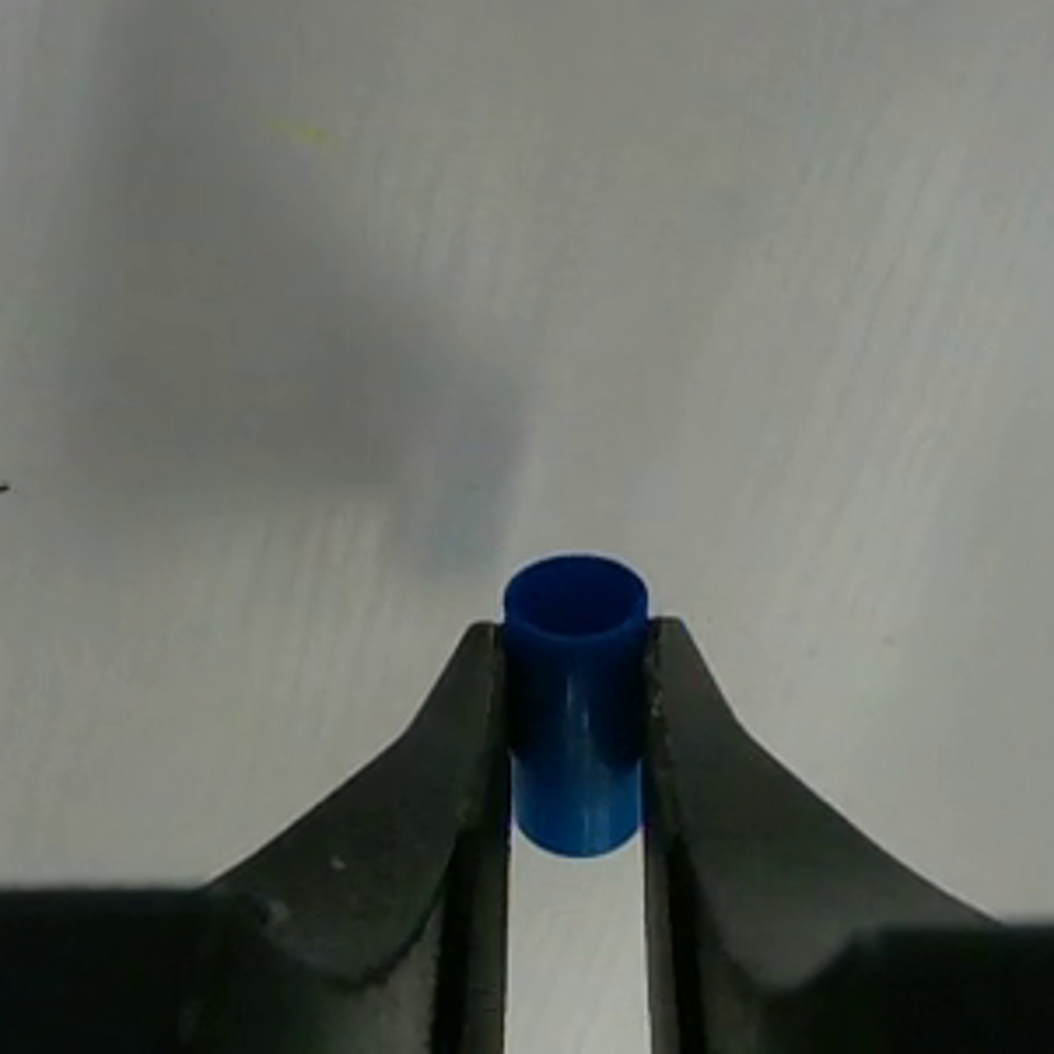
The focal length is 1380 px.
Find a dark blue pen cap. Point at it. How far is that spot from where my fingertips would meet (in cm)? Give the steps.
Where the fingertips would meet: pixel (571, 643), depth ~ 14.9 cm
Dark blue pen cap: pixel (579, 604), depth ~ 14.2 cm
Ahead = object depth - fingertip depth = 14.2 - 14.9 = -0.7 cm
Right of the fingertips ~ 0.1 cm
Down from the fingertips ~ -0.5 cm
Distance = sqrt(ahead**2 + right**2 + down**2) = sqrt((-0.7)**2 + 0.1**2 + (-0.5)**2) = 0.9 cm
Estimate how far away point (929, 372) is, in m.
0.189
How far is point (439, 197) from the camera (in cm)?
15.4
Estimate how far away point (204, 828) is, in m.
0.178
